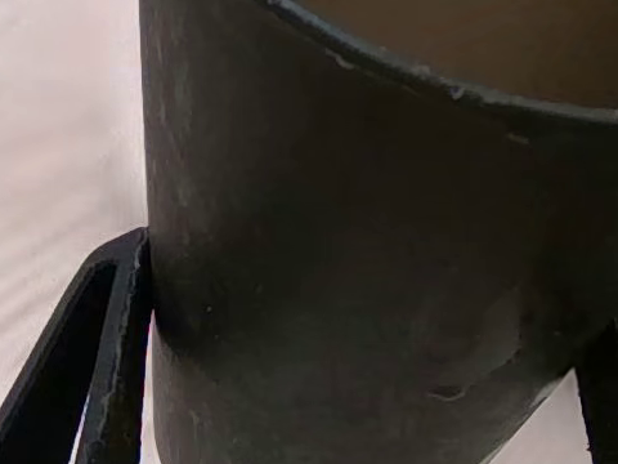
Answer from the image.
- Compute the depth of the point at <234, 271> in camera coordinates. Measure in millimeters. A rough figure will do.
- Approx. 104 millimetres.
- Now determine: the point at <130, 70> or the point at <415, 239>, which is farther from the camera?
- The point at <130, 70>.
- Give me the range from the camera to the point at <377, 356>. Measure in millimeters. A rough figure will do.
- Approx. 105 millimetres.
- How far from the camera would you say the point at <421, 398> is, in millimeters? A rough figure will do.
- Approx. 112 millimetres.
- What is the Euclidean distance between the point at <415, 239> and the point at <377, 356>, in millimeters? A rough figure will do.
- Approx. 23 millimetres.
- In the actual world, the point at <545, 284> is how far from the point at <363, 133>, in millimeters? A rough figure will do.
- Approx. 30 millimetres.
